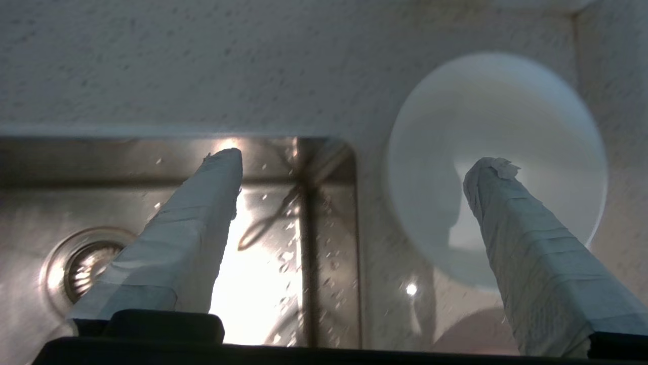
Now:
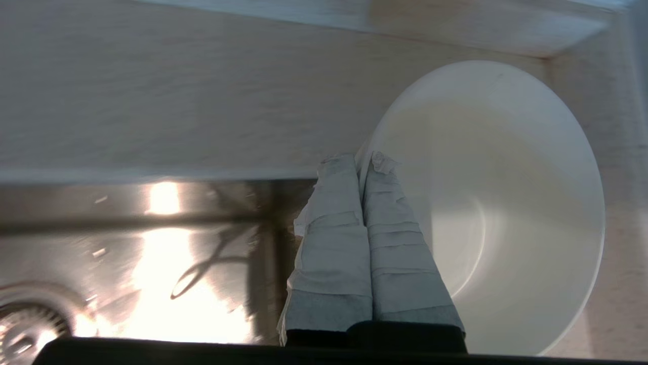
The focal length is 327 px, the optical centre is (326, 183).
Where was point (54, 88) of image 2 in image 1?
[113, 63]
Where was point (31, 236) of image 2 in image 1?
[107, 190]
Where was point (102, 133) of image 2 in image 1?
[148, 98]
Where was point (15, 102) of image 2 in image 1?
[87, 75]
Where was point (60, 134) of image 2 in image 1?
[118, 99]
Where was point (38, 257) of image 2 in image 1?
[112, 207]
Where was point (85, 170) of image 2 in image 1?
[136, 127]
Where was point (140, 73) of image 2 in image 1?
[176, 48]
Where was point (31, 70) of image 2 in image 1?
[97, 49]
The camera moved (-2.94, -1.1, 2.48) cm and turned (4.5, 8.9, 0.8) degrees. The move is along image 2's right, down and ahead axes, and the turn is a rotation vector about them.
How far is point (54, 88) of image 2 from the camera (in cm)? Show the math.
Same point in image 1: (113, 63)
Lens distortion: small
Corrected for the turn = (113, 63) rotated by (-4.5, -8.9, -0.8) degrees = (37, 82)
Disparity in x = 37 - 54 = -17 px
Pixels from centre = 37 - 326 = -289 px
Depth = (focal length · move right - pixels from centre · move ahead) / disparity = (327 · (-2.94) - (-289) · 2.48) / (-17) = (-961.38 - (-716.72)) / (-17) = -244.66 / (-17) = 14.4 cm
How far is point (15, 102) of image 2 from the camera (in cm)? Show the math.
Same point in image 1: (87, 75)
Lens distortion: small
Corrected for the turn = (87, 75) rotated by (-4.5, -8.9, -0.8) degrees = (4, 94)
Disparity in x = 4 - 15 = -11 px
Pixels from centre = 4 - 326 = -322 px
Depth = (focal length · move right - pixels from centre · move ahead) / disparity = (327 · (-2.94) - (-322) · 2.48) / (-11) = (-961.38 - (-798.56)) / (-11) = -162.82 / (-11) = 14.8 cm
